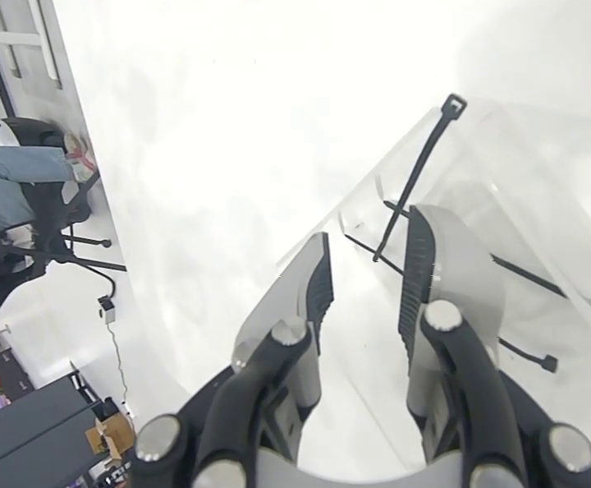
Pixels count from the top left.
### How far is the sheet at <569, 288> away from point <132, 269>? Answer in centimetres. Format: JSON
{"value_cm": 38.6}

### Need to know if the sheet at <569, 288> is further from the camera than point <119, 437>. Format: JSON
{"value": false}

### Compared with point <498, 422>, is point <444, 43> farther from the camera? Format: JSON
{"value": true}

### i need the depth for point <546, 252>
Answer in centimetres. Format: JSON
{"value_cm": 10.9}

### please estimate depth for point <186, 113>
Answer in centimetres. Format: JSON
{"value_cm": 24.1}

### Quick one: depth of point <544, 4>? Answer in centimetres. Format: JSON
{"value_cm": 8.9}

